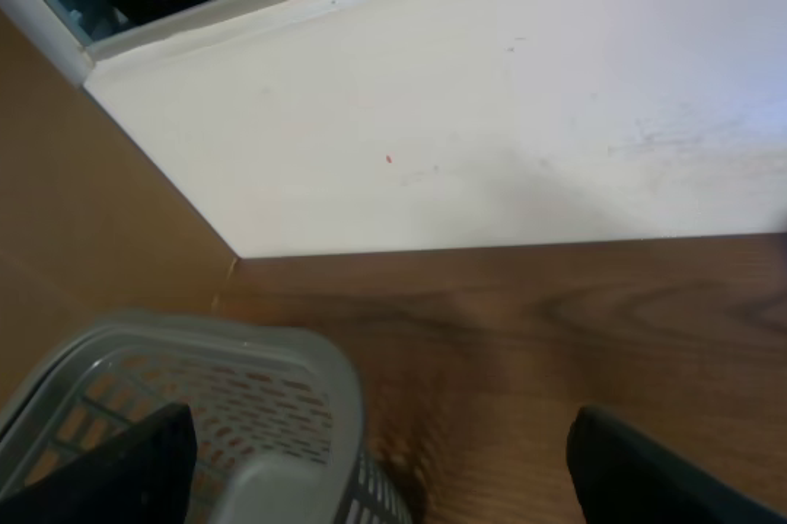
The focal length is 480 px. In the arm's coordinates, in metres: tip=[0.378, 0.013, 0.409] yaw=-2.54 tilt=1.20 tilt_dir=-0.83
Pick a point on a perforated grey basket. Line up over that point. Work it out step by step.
Perforated grey basket: at (263, 379)
Spot straight below the gripper: below the image
Offset right in the image ≈ -0.153 m
Offset up in the image ≈ 0.128 m
Image right, in the arm's axes = (cos(yaw), sin(yaw)) = (cos(-2.54), sin(-2.54)) = (-0.824, -0.566)
Image up, in the arm's axes = (-sin(yaw), cos(yaw)) = (0.566, -0.824)
Move = offset right * image right + offset up * image up = -0.153 * (-0.824, -0.566) + 0.128 * (0.566, -0.824) = (0.199, -0.019) m
Target = tip + move = (0.378, 0.013) + (0.199, -0.019) = (0.577, -0.006) m
Distance to move = sqrt(0.199^2 + (-0.019)^2) = 0.200 m
Lined up before the move (within 0.02 m)? 0.200 >= 0.02, so no
